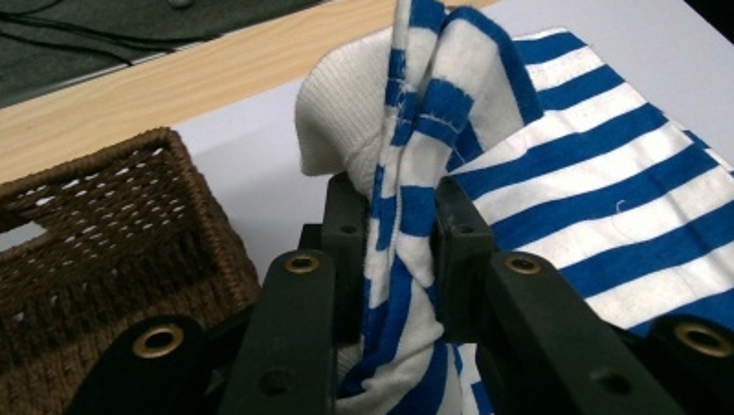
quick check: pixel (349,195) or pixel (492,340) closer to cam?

Pixel (492,340).

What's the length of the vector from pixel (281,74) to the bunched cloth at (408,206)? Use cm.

35.3 cm.

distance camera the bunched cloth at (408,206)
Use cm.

8.9 cm.

